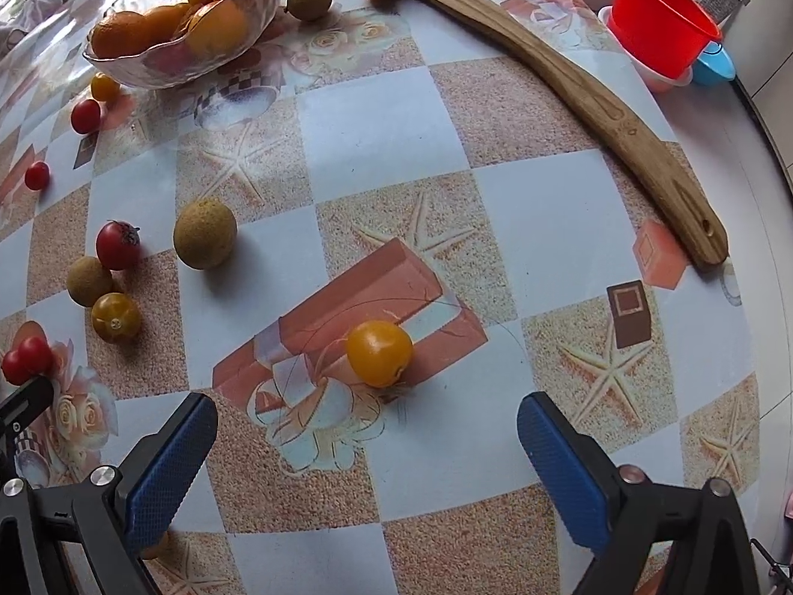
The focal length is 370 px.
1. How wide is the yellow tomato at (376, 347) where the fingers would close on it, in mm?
22mm
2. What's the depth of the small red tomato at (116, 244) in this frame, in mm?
134mm
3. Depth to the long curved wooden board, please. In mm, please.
125mm
